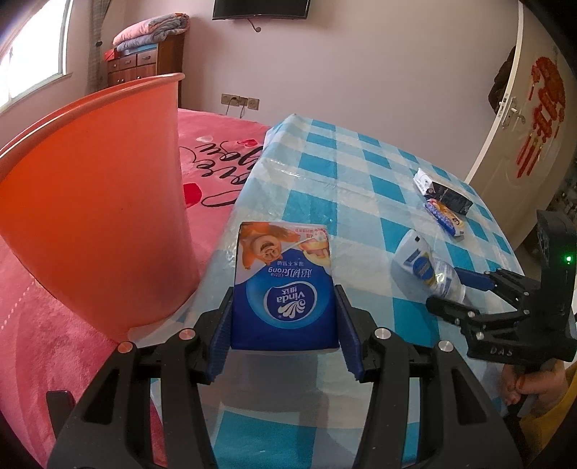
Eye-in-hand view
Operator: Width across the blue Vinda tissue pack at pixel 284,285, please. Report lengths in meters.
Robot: 0.051 meters
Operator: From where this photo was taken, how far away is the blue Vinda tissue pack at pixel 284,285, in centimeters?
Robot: 10.9 centimeters
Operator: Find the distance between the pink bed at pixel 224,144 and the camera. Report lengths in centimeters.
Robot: 54.7 centimeters
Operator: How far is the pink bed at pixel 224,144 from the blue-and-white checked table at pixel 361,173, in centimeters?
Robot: 39.0 centimeters
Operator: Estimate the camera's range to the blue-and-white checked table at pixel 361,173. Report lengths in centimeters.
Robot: 32.3 centimeters
